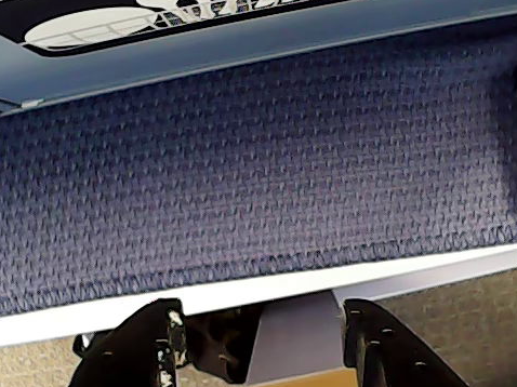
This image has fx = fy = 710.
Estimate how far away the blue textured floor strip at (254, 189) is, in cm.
29.0
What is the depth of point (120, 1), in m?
0.190
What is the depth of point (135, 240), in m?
0.292
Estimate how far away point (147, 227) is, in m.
0.291
